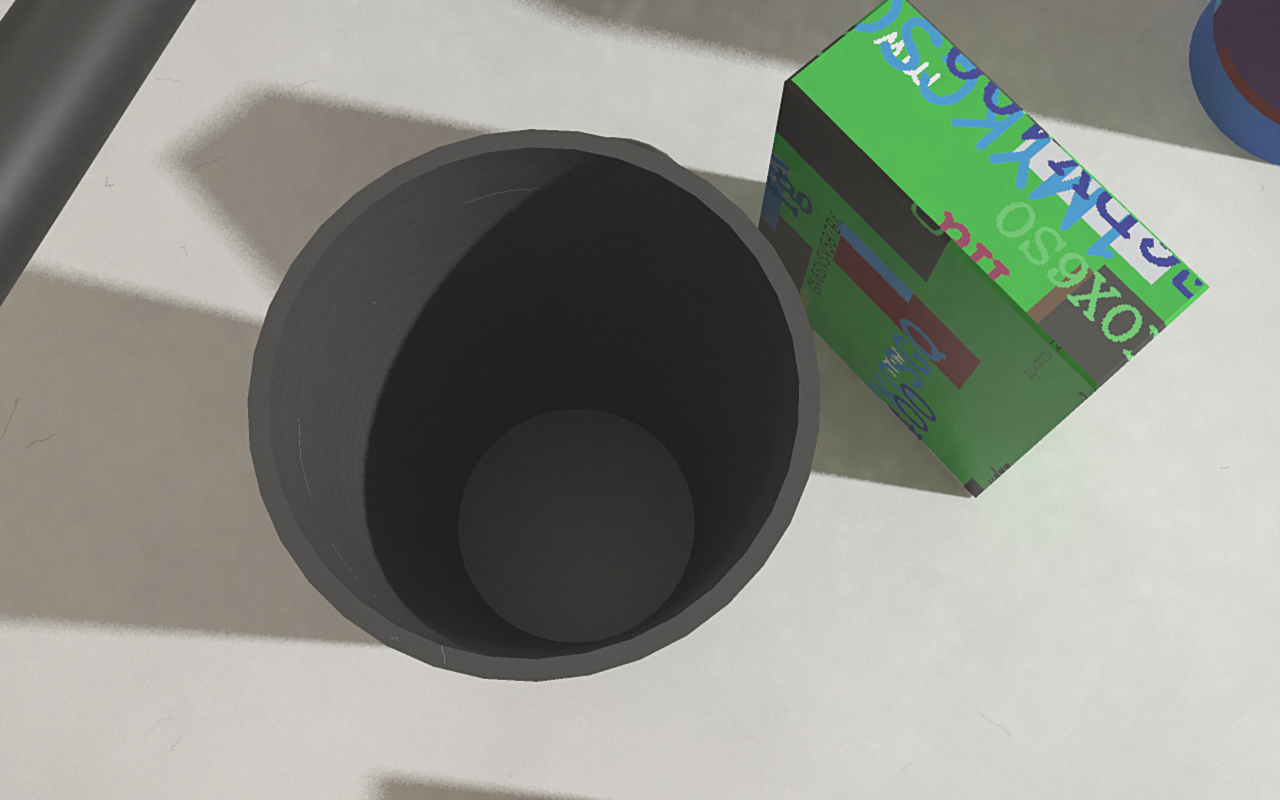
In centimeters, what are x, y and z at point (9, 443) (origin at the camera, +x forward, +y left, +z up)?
(30.6, 14.1, -1.0)

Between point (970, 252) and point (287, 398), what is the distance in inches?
4.34

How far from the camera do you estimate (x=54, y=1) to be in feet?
0.68

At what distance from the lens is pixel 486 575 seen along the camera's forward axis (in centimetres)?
29.3

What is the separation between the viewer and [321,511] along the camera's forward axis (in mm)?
206

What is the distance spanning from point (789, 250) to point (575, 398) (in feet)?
0.18

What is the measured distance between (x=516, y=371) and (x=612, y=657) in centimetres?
10.4

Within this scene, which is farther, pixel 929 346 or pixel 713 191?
pixel 929 346

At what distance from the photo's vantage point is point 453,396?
0.882 ft

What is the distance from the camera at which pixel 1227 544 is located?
0.30 m

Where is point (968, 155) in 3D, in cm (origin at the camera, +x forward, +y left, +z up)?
(22.7, -5.4, 4.1)

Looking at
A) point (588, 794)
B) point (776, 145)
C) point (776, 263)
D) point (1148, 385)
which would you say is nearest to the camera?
point (776, 263)

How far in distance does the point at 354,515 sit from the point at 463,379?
51 mm

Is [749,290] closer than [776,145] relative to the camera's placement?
Yes

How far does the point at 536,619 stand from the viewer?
29.0 cm

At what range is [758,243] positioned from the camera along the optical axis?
201 millimetres

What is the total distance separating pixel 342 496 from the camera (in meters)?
0.22
